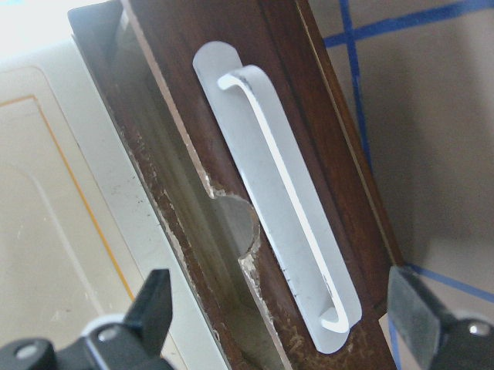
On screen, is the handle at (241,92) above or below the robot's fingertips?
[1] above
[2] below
[1]

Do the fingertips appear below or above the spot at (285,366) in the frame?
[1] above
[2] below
[1]

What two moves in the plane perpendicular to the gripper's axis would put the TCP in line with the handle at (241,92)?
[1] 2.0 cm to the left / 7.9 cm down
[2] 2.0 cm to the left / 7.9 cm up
[2]

